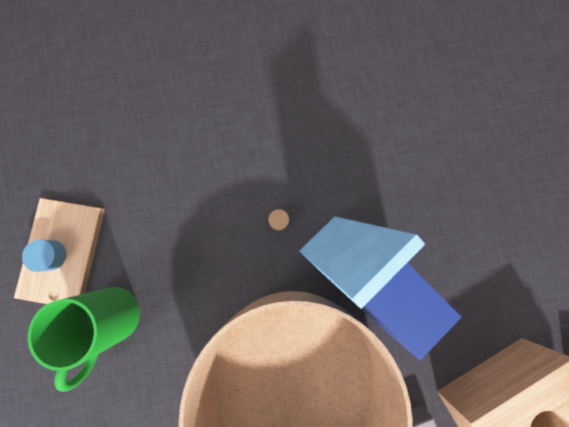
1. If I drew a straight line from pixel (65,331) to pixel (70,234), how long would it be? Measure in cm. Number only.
13
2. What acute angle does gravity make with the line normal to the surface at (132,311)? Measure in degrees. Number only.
90
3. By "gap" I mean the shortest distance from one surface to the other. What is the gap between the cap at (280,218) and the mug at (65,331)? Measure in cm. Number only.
21
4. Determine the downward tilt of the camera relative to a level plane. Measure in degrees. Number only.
84
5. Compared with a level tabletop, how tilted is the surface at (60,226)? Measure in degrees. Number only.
0
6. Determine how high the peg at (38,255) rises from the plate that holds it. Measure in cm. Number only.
2
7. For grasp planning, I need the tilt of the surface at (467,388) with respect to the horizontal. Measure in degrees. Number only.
90
